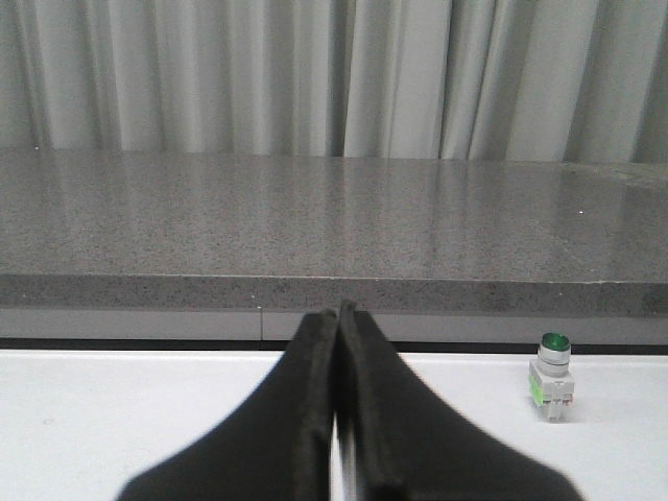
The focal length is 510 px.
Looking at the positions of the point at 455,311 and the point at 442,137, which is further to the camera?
the point at 442,137

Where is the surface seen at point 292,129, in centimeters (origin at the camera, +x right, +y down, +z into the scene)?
(-9.9, -22.8, 119.6)

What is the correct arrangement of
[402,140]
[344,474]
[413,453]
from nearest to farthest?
[413,453] < [344,474] < [402,140]

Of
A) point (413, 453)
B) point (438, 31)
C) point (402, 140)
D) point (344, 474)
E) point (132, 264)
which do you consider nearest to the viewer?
point (413, 453)

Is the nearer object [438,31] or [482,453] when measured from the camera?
[482,453]

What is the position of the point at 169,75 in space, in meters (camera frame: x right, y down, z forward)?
(-0.364, -0.334, 1.133)

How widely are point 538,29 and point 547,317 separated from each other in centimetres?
79.4

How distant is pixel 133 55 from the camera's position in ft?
3.637

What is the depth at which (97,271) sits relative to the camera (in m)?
0.558

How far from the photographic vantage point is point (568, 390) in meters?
0.477

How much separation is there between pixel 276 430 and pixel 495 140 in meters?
1.217

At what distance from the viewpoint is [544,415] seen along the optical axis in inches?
19.51

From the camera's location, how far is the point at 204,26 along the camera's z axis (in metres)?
1.090

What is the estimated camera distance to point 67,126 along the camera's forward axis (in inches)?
45.42

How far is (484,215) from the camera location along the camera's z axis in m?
0.773

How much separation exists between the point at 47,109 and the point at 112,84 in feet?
0.510

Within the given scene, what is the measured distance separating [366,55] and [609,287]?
73.2 cm

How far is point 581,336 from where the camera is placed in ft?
1.950

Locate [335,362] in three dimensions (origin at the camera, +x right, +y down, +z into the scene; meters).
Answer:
(0.000, 0.029, 0.108)

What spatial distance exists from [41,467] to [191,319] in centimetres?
20.4

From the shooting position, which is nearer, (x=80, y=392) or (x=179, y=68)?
(x=80, y=392)

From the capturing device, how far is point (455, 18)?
1.089 m

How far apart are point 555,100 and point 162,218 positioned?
2.988 ft
